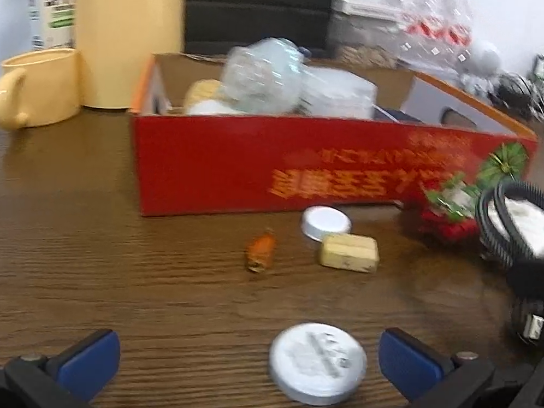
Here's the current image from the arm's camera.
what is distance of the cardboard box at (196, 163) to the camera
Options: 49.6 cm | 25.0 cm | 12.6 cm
25.0 cm
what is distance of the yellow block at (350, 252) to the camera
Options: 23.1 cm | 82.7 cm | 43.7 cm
23.1 cm
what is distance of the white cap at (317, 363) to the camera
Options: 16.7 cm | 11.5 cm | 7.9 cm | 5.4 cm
16.7 cm
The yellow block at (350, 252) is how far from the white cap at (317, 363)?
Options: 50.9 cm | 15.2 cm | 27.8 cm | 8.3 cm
8.3 cm
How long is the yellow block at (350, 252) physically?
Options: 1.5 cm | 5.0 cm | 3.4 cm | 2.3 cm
3.4 cm
